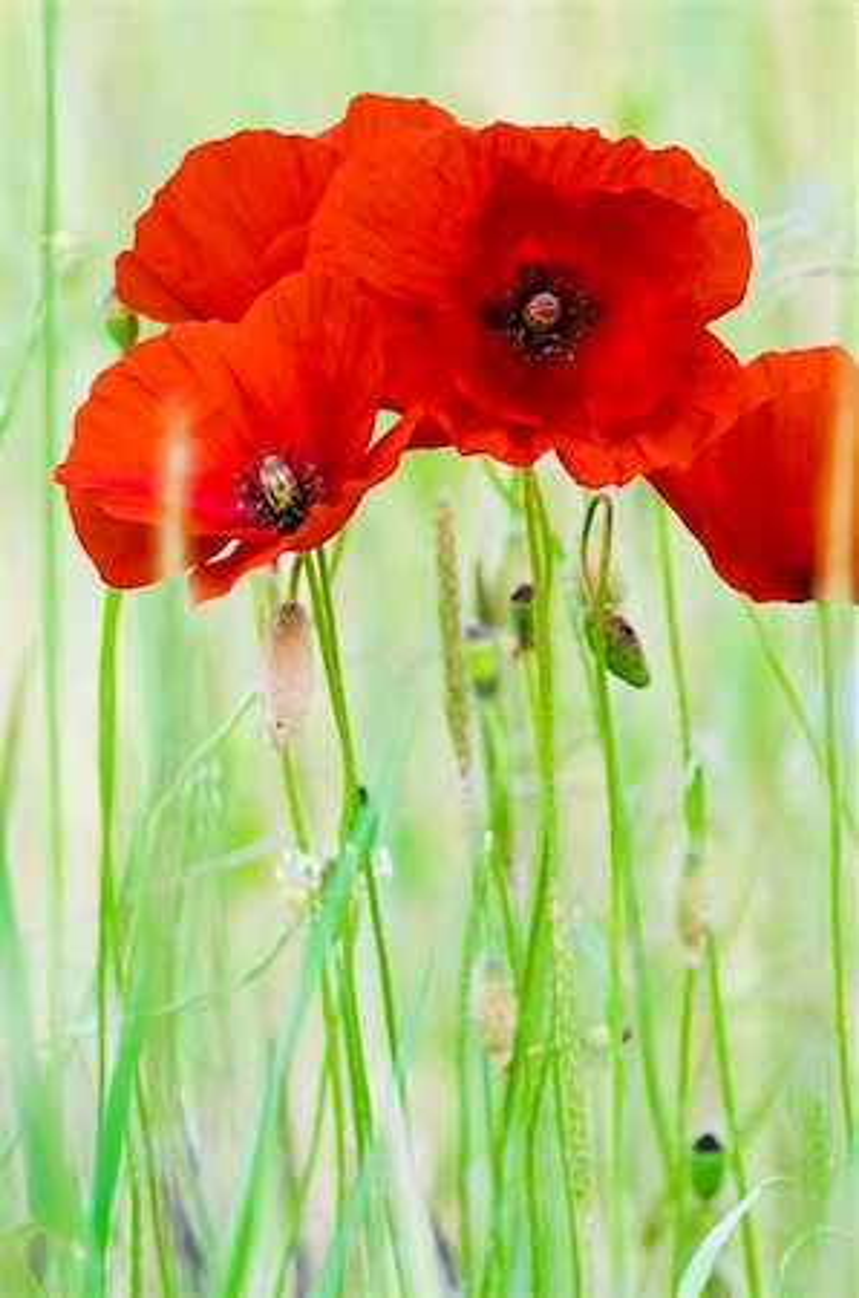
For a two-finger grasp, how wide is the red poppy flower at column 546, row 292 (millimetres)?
72
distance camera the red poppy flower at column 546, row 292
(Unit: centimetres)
78
